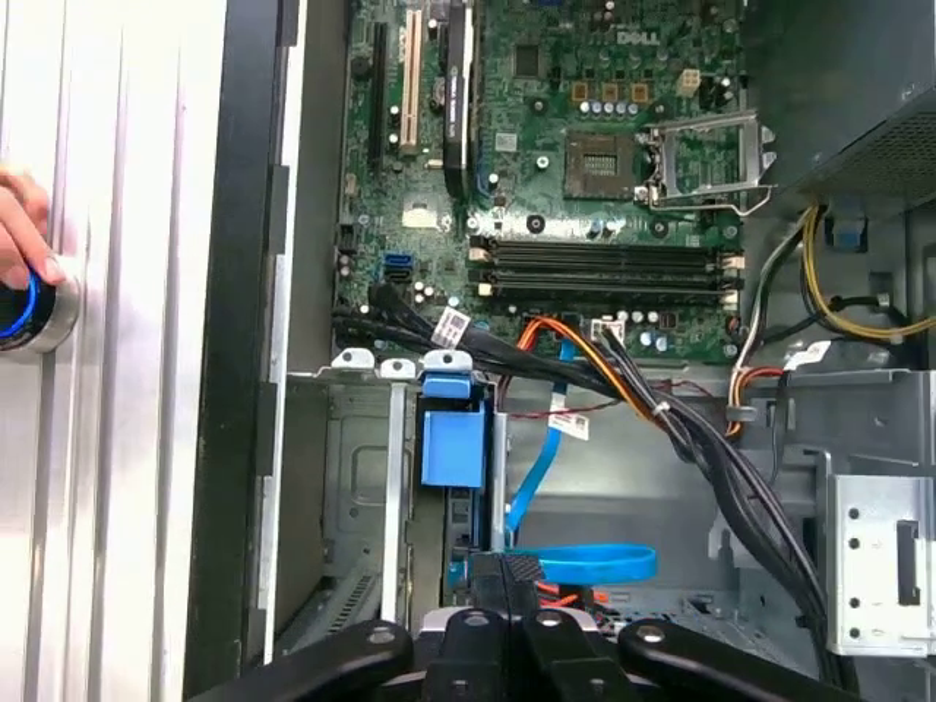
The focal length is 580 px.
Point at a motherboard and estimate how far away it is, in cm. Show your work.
Location: (585, 176)
Edges: (345, 160), (755, 185)
Size in the image = √((755 - 345)² + (185 - 160)²) = 411 px
Real size ≈ 24.2 cm
Distance = focal length · real size / size in the image = 580 · 24.2 / 411 = 34.2 cm
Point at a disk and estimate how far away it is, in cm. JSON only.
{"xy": [451, 446], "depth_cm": 20.6}
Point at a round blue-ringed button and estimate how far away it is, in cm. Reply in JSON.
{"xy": [27, 310], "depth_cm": 34.7}
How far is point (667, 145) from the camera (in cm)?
35.0
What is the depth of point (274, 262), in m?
0.200
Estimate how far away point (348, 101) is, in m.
0.362
